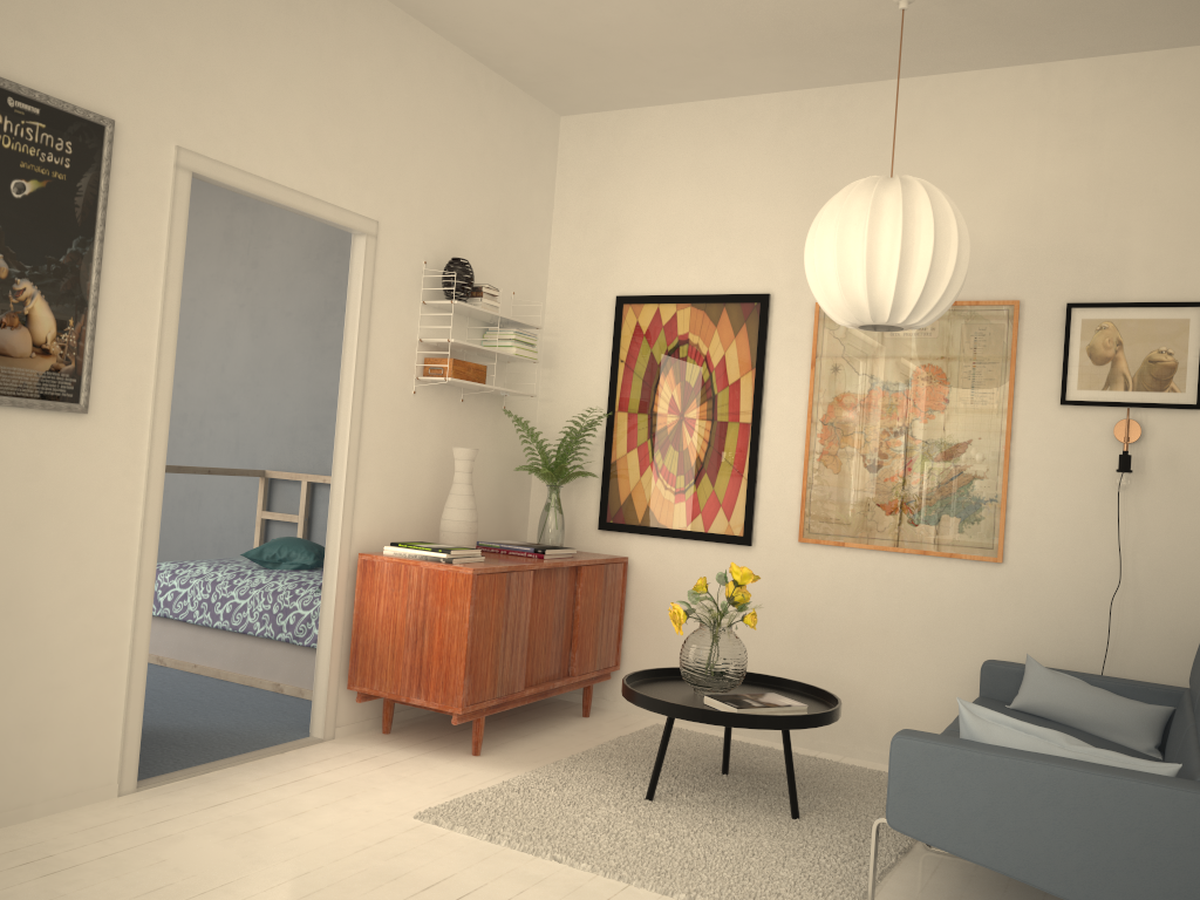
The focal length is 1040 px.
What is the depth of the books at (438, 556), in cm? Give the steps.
Endpoints: (383, 552), (483, 559)
Real size ~ 39.6 cm
Size in the image = sqrt((483 - 383)**2 + (559 - 552)**2) = 100 px
Depth = focal length * real size / size in the image = 1040 * 39.6 / 100 = 411.8 cm
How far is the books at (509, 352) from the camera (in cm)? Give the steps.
Endpoints: (489, 347), (537, 357)
Real size ~ 23.0 cm
Size in the image = sqrt((537 - 489)**2 + (357 - 347)**2) = 49 px
Depth = focal length * real size / size in the image = 1040 * 23.0 / 49 = 488.2 cm
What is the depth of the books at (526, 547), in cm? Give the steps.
Endpoints: (476, 544), (576, 552)
Real size ~ 44.3 cm
Size in the image = sqrt((576 - 476)**2 + (552 - 544)**2) = 100 px
Depth = focal length * real size / size in the image = 1040 * 44.3 / 100 = 460.7 cm
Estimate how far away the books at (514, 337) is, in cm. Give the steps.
Endpoints: (485, 333), (537, 340)
Real size ~ 24.4 cm
Size in the image = sqrt((537 - 485)**2 + (340 - 333)**2) = 52 px
Depth = focal length * real size / size in the image = 1040 * 24.4 / 52 = 488.0 cm
